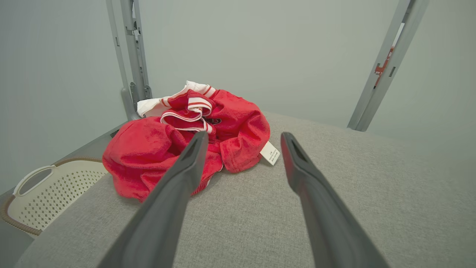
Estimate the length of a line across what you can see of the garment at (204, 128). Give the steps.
Physical size ≈ 22.4 cm
Edge pixels: (111, 173), (256, 105)
Apparent size = sqrt((256 - 111)^2 + (173 - 105)^2) = 160 px
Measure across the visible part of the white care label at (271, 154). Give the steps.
Physical size ≈ 3.0 cm
Edge pixels: (264, 147), (277, 160)
Apparent size = sqrt((277 - 264)^2 + (160 - 147)^2) = 18 px
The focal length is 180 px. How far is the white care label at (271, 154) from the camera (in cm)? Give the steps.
Depth = focal length * physical size / apparent size = 180 * 3.0 / 18 = 30.0 cm
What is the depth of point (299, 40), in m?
0.649
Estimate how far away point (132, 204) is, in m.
0.226
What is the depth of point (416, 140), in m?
0.678
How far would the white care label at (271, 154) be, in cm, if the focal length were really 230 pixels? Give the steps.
Depth = focal length * physical size / apparent size = 230 * 3.0 / 18 = 38.3 cm
